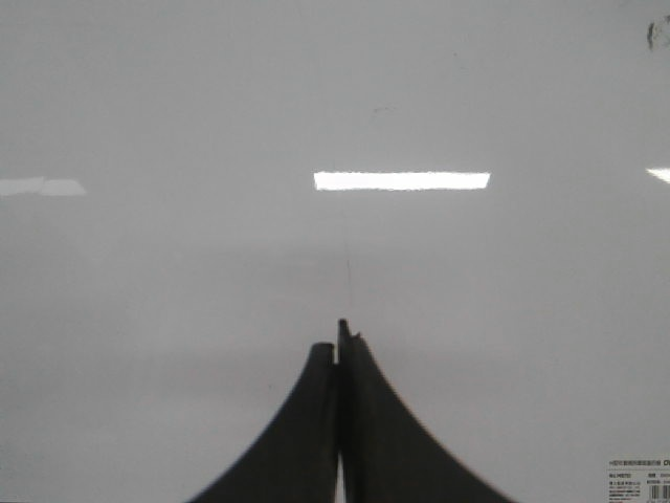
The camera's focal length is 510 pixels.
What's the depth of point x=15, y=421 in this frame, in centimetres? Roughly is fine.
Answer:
Approximately 32 cm
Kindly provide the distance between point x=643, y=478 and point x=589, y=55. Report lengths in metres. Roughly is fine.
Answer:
Approximately 0.25 m
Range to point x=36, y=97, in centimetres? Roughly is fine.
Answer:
Approximately 32 cm
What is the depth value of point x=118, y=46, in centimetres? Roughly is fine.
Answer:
Approximately 31 cm
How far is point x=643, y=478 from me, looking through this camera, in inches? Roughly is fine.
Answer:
Approximately 12 in
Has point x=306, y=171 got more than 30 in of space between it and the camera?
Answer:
No
